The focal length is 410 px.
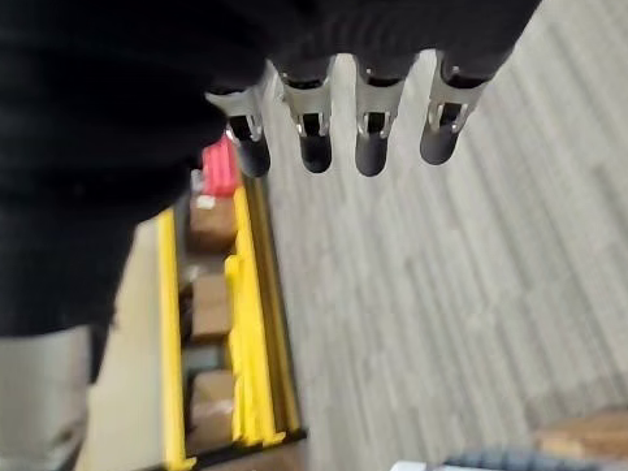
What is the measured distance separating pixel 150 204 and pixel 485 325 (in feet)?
3.564

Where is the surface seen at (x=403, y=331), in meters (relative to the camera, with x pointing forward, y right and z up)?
(1.318, 0.287, -0.307)

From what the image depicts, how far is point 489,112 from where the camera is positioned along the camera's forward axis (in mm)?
997

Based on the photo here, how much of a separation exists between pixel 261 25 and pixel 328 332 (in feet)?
5.809

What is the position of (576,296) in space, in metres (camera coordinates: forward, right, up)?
(0.826, 0.526, -0.121)

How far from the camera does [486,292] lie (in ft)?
3.355

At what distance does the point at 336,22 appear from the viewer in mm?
80

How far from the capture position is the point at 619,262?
755 mm

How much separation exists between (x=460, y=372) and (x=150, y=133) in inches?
46.90

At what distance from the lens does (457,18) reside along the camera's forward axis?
8.2 centimetres

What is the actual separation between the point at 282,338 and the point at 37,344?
216.2cm

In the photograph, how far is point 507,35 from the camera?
0.090 metres

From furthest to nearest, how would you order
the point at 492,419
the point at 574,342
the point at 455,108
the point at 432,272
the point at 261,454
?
the point at 261,454
the point at 432,272
the point at 492,419
the point at 574,342
the point at 455,108

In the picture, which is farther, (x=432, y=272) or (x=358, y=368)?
(x=358, y=368)

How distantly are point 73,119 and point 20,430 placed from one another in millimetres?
78

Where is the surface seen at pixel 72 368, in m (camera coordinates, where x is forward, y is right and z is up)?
(0.087, -0.051, -0.028)

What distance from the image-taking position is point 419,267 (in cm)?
124.3

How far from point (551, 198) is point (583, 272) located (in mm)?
163

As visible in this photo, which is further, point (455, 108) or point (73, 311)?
point (455, 108)

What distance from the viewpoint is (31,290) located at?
0.068m

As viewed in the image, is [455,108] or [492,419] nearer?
[455,108]

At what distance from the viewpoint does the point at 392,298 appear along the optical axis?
4.476ft

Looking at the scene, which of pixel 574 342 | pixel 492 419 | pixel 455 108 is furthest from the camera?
pixel 492 419
